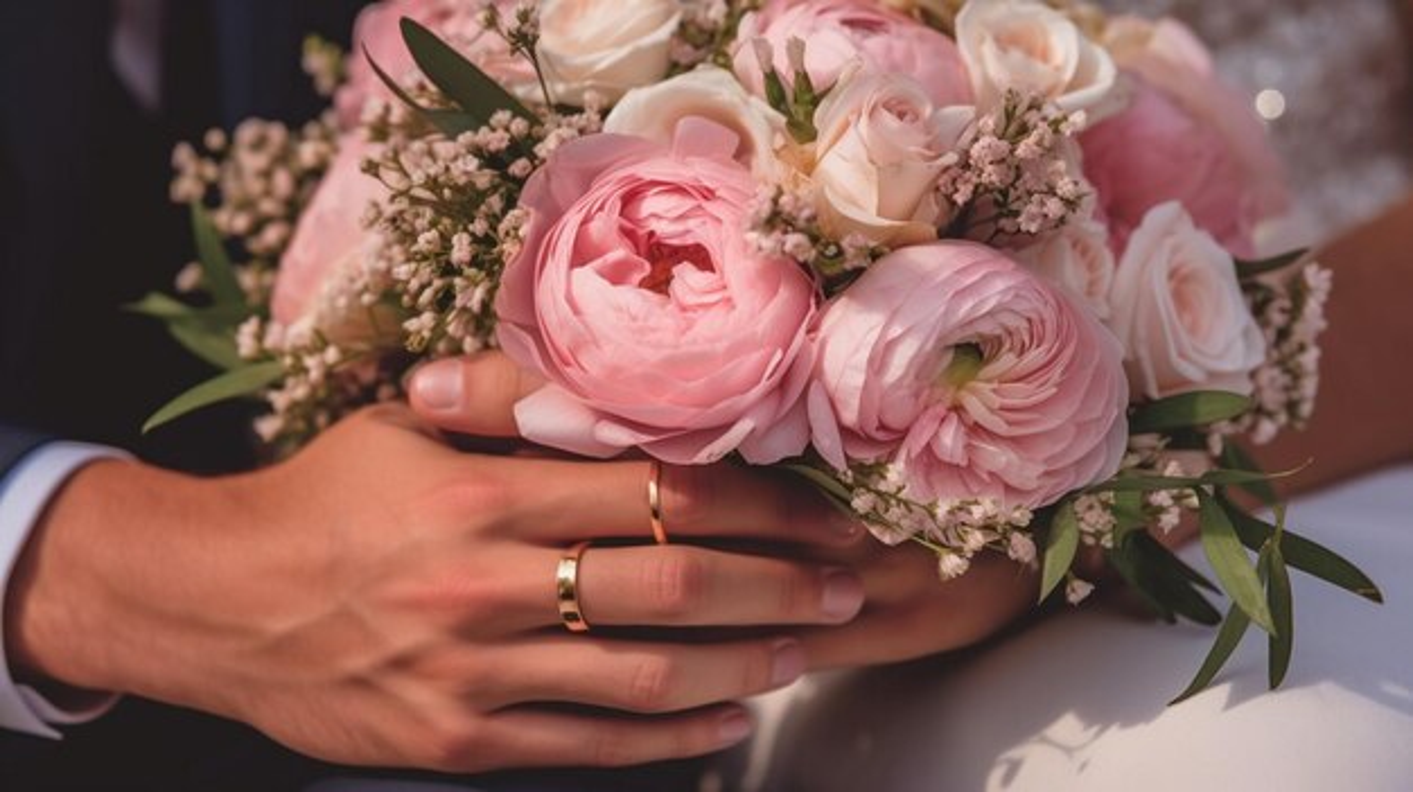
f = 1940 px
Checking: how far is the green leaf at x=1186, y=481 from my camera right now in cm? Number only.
44.8

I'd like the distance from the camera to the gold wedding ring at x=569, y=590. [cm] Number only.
47.4

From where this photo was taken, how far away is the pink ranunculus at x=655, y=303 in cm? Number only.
43.3

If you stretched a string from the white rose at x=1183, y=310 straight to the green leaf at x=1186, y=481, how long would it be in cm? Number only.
6.0

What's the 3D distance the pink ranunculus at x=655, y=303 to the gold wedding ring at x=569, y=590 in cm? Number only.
8.3

